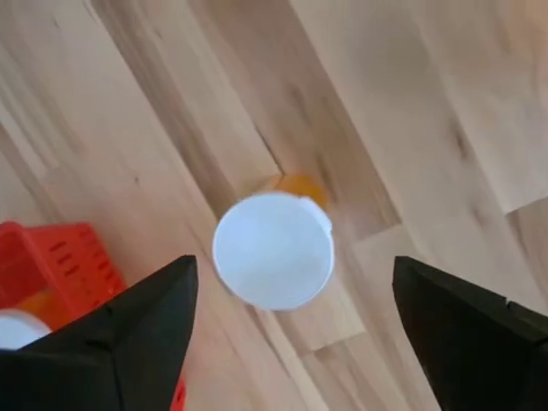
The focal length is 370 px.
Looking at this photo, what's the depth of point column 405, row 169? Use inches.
about 7.3 in
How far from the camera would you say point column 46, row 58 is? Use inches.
about 7.9 in
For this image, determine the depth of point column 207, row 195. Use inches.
about 8.0 in
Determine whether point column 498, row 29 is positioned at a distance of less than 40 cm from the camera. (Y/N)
Y
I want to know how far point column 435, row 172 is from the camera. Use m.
about 0.184 m
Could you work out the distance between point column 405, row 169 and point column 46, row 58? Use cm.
about 20.1 cm
